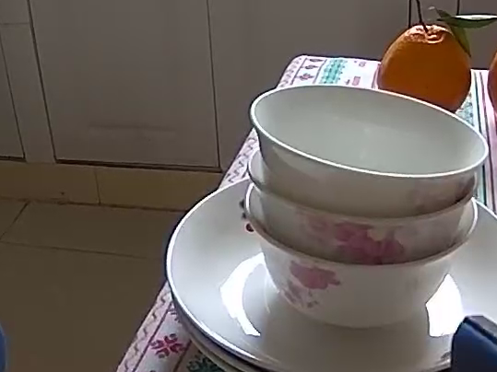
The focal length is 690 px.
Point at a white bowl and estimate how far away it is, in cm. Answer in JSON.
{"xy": [330, 237], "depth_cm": 27.7}
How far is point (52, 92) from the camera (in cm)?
141.0
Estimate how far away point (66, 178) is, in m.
1.503
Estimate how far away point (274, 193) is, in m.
0.291
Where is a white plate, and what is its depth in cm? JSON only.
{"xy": [223, 290], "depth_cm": 34.5}
